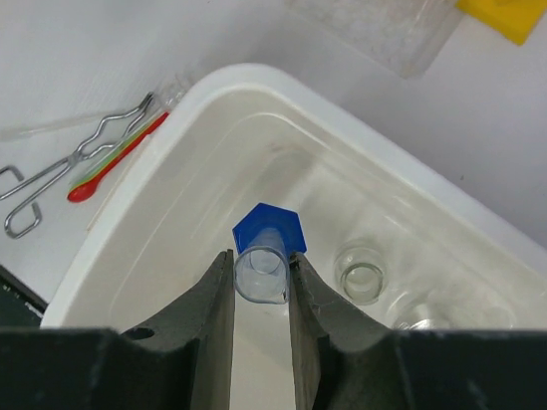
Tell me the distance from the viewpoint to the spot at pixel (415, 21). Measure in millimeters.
352

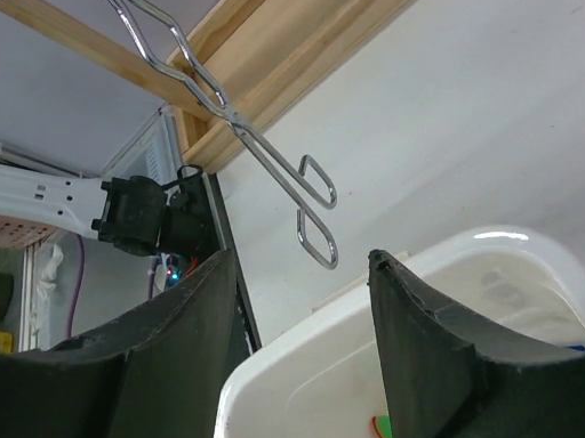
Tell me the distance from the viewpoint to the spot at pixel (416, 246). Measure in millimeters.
418

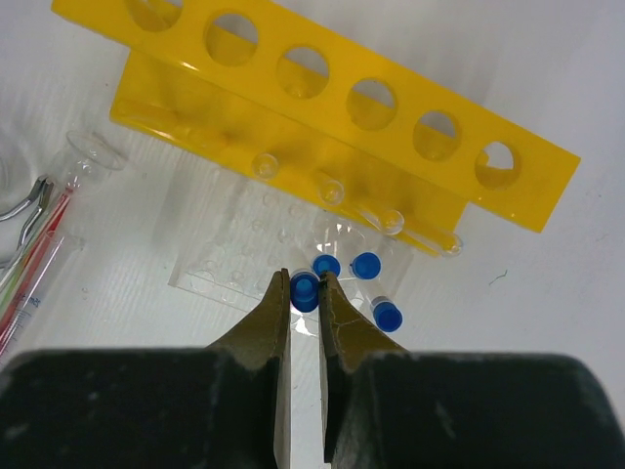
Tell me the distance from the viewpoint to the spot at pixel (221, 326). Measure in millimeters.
273

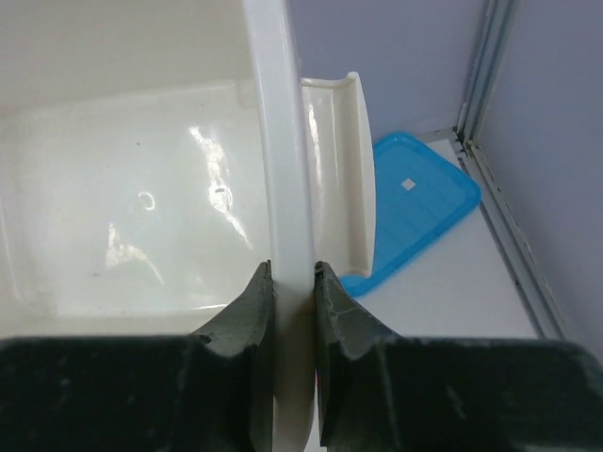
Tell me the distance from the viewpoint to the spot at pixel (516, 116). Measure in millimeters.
591

